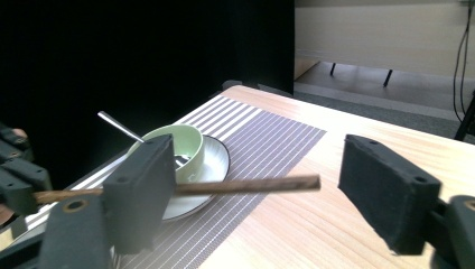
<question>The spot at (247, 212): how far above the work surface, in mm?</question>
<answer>0 millimetres.</answer>
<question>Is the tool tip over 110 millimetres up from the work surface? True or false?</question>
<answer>True.</answer>
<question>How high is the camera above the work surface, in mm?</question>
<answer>282 millimetres.</answer>
